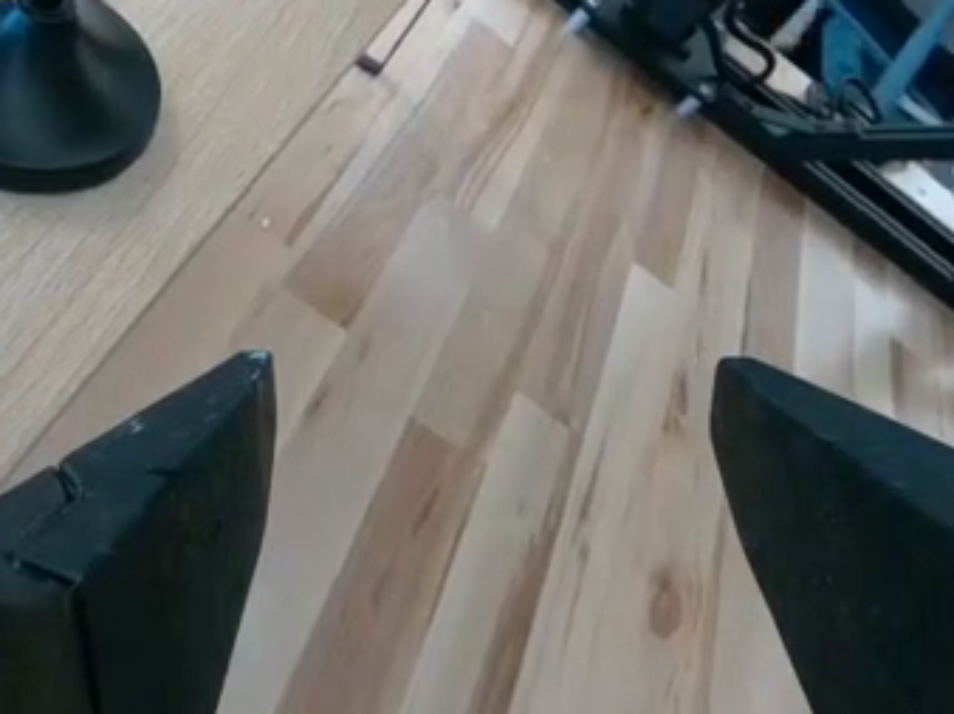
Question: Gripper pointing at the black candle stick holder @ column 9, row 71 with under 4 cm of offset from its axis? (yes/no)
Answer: no

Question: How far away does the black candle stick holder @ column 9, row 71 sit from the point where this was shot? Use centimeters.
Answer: approximately 21.1 cm

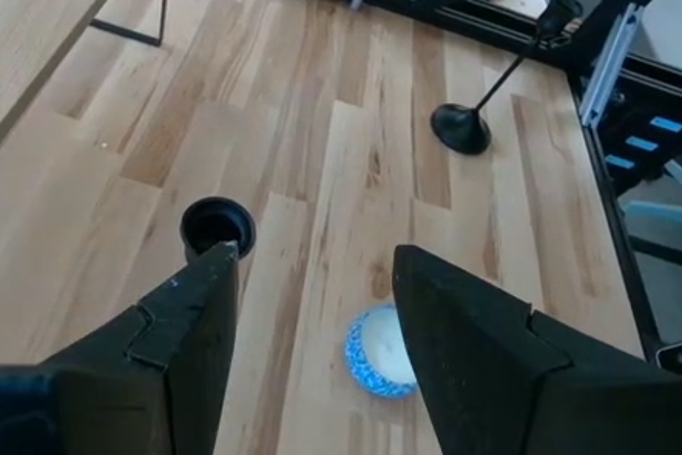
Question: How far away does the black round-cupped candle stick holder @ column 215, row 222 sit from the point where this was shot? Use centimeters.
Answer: approximately 22.3 cm

